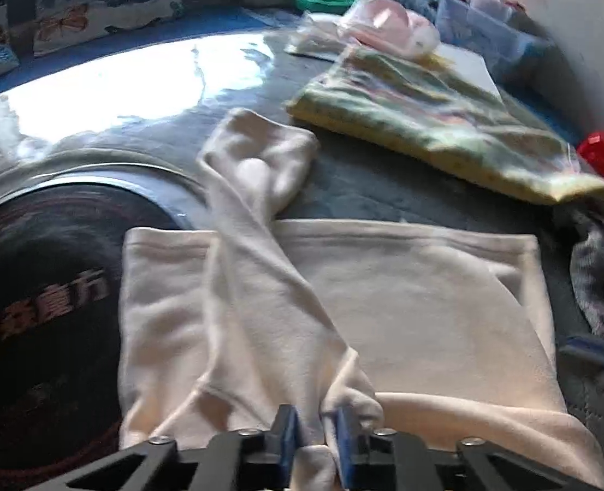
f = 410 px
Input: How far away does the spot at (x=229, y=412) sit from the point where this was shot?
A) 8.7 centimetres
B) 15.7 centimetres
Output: B) 15.7 centimetres
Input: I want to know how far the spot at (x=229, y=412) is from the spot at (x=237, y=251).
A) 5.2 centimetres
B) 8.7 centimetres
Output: B) 8.7 centimetres
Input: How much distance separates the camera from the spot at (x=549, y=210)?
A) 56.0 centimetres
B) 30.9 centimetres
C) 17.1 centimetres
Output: B) 30.9 centimetres
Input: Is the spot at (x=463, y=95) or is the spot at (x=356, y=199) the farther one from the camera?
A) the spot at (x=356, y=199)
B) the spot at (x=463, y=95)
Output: B) the spot at (x=463, y=95)
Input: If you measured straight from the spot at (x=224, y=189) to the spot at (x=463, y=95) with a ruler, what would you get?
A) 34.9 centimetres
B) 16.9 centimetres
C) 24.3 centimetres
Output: A) 34.9 centimetres
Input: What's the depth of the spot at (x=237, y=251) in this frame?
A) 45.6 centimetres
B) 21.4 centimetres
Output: B) 21.4 centimetres
